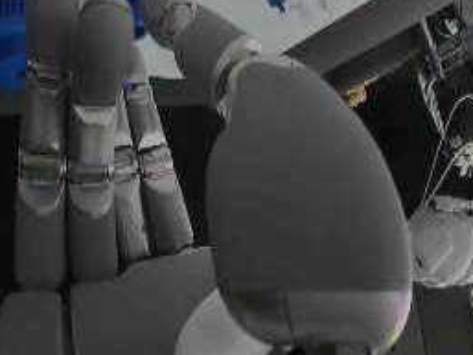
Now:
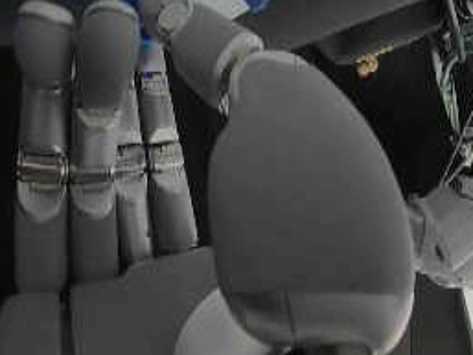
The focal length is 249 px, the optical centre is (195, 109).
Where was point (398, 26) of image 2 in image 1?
[380, 57]
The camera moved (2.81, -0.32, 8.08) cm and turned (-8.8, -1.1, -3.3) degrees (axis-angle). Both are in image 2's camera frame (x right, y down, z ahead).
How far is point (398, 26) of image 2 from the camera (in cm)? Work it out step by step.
Same point in image 1: (380, 57)
Lens distortion: too large to triangulate
Depth by eye ≈ 86.5 cm
